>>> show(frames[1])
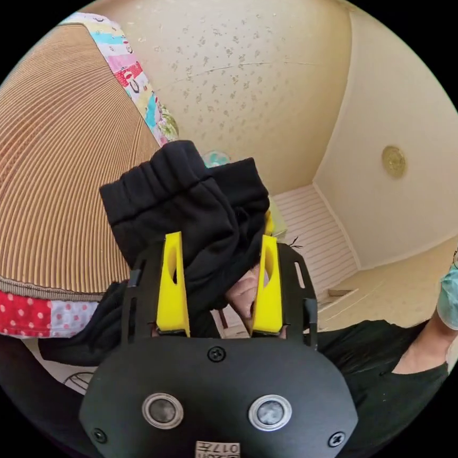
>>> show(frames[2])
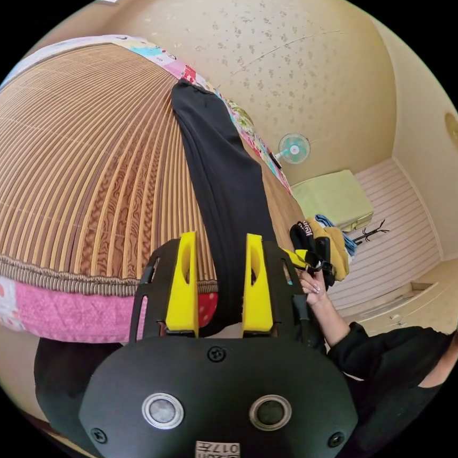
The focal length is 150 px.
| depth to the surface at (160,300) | 6.7 centimetres. |
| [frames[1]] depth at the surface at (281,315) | 6.4 centimetres. |
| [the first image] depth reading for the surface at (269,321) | 6.2 centimetres. |
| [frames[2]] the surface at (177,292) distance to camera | 7.1 centimetres. |
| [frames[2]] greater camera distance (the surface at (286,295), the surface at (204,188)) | The surface at (204,188). |
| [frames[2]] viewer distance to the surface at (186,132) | 21.9 centimetres. |
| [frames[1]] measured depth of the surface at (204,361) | 4.0 centimetres. |
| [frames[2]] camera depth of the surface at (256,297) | 7.2 centimetres. |
